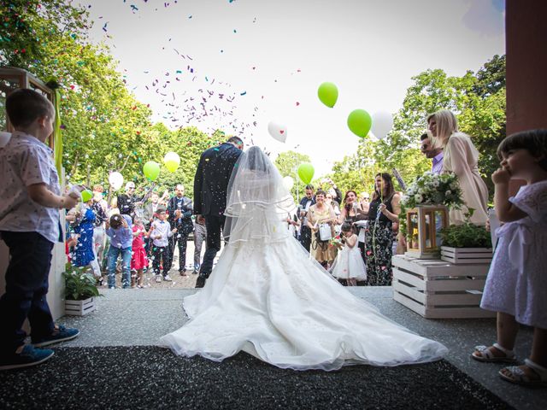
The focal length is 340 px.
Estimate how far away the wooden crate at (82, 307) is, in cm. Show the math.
Endpoints: (64, 309), (95, 305)
Real size ≈ 29.6 cm
Size in pixels = √((95 - 64)² + (309 - 305)²) = 31 px
Depth = focal length × real size / size in pixels = 340 × 29.6 / 31 = 324.6 cm
